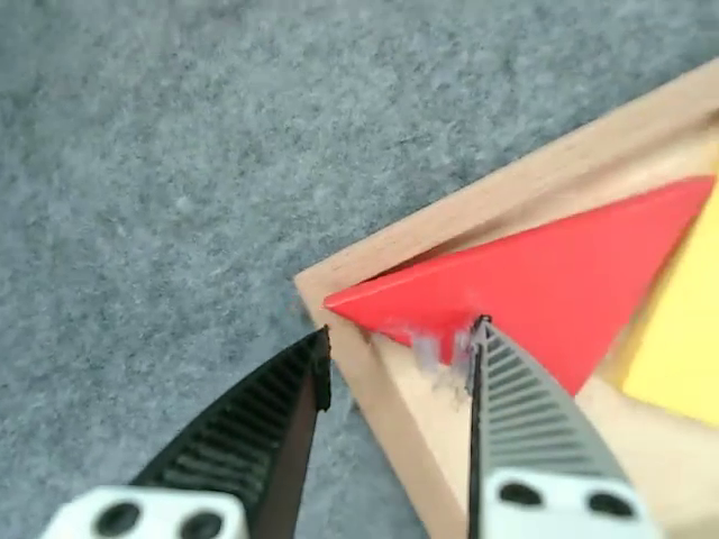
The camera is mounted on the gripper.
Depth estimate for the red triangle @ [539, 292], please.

~12.3 cm.

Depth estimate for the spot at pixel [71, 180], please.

~14.6 cm.

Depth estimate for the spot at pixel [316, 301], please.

~13.5 cm.

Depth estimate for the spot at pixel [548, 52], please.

~12.3 cm.

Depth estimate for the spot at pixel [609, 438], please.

~13.7 cm.

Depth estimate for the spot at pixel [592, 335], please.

~12.5 cm.

